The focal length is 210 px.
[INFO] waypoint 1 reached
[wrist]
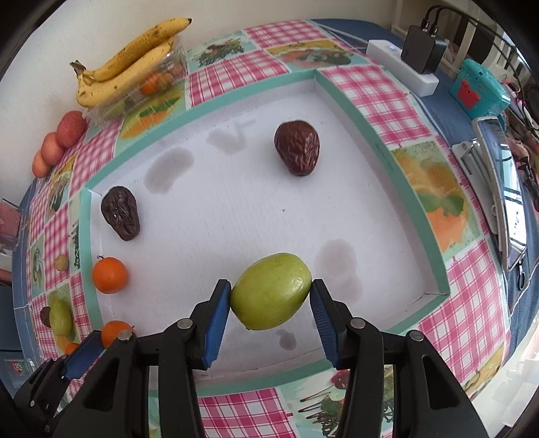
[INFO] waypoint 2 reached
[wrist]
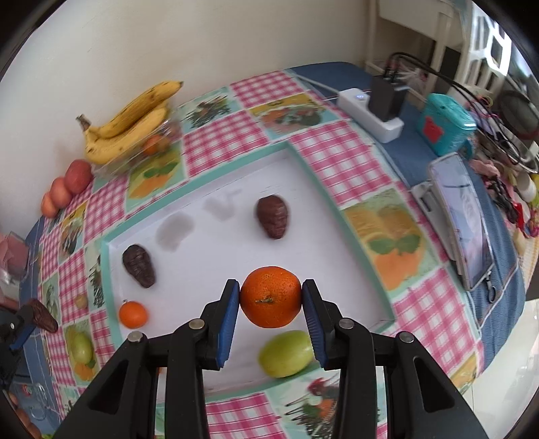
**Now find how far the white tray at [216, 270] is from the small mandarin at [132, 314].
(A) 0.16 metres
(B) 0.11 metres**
(B) 0.11 metres

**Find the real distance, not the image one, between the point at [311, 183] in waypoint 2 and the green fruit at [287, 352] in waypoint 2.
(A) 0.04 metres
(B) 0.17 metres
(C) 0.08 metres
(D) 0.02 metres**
(B) 0.17 metres

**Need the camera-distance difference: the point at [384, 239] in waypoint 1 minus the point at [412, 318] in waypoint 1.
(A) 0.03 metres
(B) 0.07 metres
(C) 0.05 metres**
(A) 0.03 metres

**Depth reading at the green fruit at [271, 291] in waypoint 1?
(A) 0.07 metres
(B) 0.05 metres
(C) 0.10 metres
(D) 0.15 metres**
(C) 0.10 metres

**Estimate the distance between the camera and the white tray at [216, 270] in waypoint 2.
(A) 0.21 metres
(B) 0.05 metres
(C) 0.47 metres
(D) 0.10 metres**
(A) 0.21 metres

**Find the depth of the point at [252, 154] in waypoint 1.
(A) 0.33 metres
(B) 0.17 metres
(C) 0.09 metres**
(B) 0.17 metres

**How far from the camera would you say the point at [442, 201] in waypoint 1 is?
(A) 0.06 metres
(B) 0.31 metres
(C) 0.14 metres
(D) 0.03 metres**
(C) 0.14 metres

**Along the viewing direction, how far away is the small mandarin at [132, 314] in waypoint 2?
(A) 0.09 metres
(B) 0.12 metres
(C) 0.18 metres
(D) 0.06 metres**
(C) 0.18 metres

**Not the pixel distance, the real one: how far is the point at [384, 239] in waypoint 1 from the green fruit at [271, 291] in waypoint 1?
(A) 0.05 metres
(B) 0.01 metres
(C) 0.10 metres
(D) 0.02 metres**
(C) 0.10 metres

